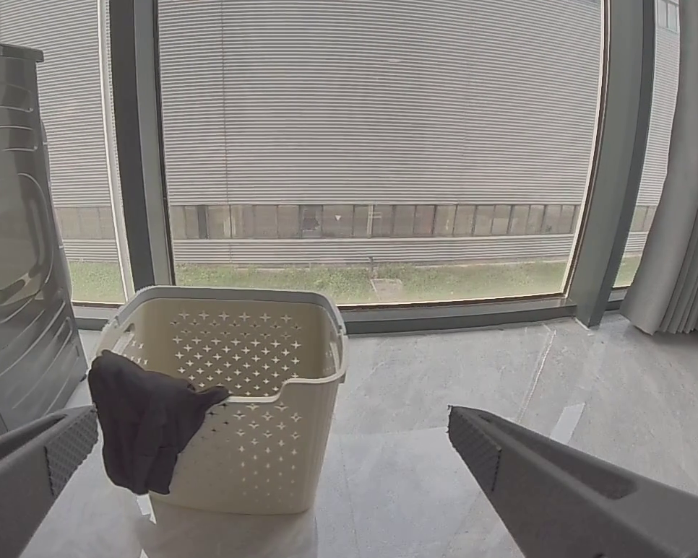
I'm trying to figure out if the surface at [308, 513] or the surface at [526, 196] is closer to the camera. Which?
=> The surface at [308, 513].
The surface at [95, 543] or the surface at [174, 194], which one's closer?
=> The surface at [95, 543].
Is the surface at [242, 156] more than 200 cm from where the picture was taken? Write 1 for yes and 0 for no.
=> 0
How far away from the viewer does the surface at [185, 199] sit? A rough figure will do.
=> Approximately 97 cm.
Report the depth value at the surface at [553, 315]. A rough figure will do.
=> Approximately 136 cm.
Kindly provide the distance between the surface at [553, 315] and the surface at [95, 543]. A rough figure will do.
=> Approximately 149 cm.
